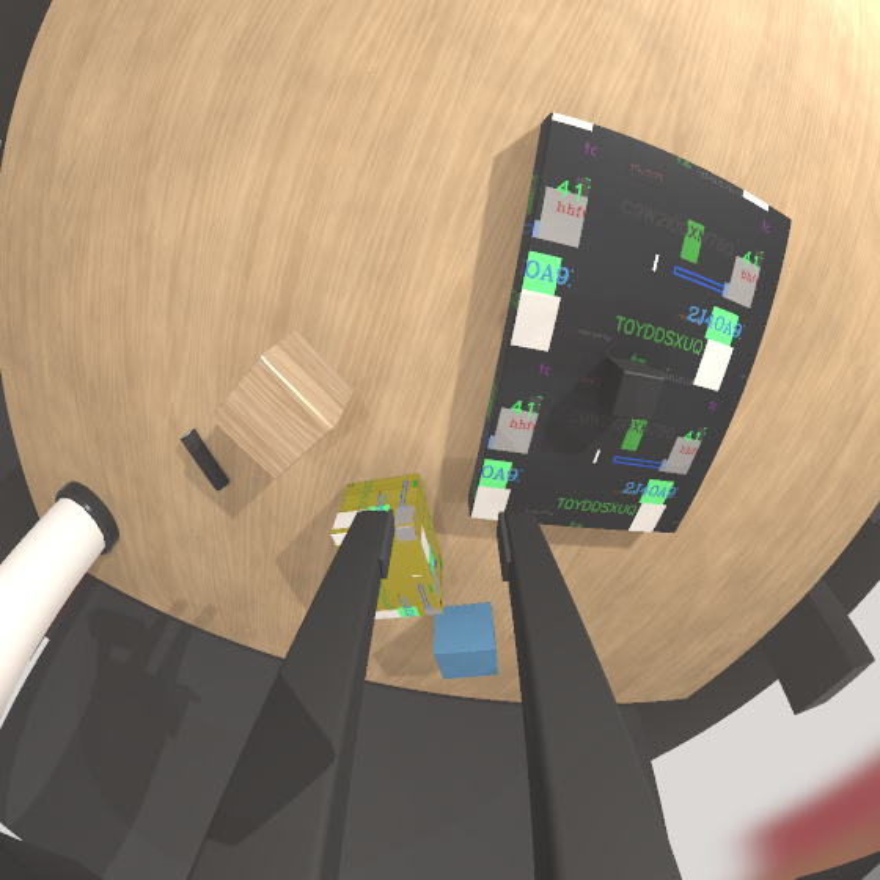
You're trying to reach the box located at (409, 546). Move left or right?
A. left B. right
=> A
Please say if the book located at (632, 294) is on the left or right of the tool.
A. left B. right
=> B
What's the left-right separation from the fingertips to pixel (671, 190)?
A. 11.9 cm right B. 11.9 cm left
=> A
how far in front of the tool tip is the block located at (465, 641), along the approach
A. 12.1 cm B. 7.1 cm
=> A
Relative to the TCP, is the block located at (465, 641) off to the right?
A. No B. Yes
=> B
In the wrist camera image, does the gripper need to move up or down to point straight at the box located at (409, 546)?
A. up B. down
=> B
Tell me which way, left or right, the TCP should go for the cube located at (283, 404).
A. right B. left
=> B
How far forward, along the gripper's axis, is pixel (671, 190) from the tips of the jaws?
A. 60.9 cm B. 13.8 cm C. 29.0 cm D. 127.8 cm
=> B
